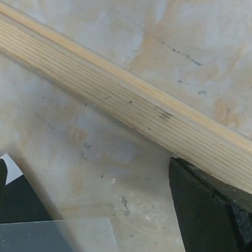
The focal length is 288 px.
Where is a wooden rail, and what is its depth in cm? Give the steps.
Pixel: (120, 96)
Opposite edges: (106, 112), (128, 72)
Apparent span = √((128 - 106)² + (112 - 72)²) = 46 px
Actual span ≈ 2.4 cm
Distance from the camera = focal length · actual span / apparent span = 288 · 2.4 / 46 = 15.0 cm
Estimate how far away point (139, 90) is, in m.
0.150
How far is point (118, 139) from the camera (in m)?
0.158
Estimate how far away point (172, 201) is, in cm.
15.5
